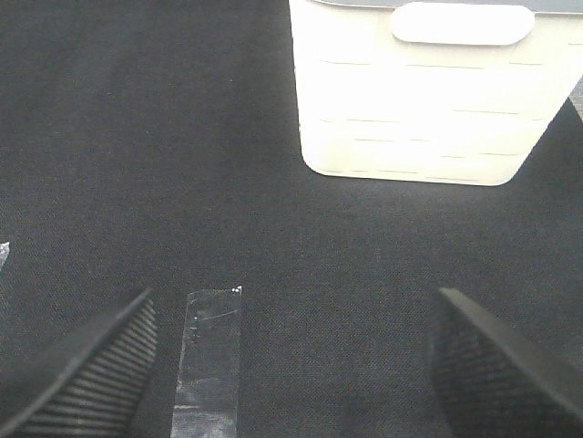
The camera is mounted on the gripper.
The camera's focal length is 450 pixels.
[request] From the camera's viewpoint, is point (x=496, y=107) closer in than point (x=209, y=104)? Return a boolean.
[reply] true
[request] Depth of point (x=377, y=340) from the viewer?
[reply] 345mm
[request] I want to know how far point (x=175, y=14) is from the camera.
[reply] 595mm
[request] Estimate how far from the lens point (x=331, y=309) is.
[reply] 358mm
